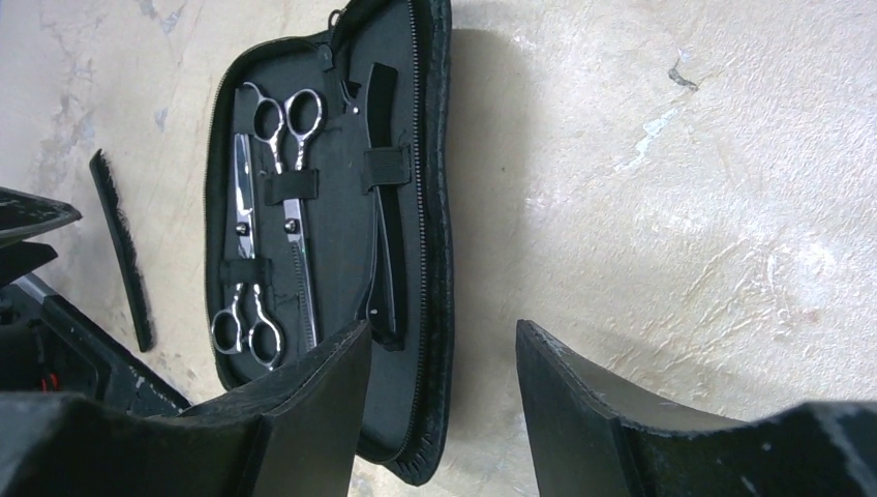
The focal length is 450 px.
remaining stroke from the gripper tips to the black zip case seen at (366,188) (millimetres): 75
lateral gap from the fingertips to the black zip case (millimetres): 33 left
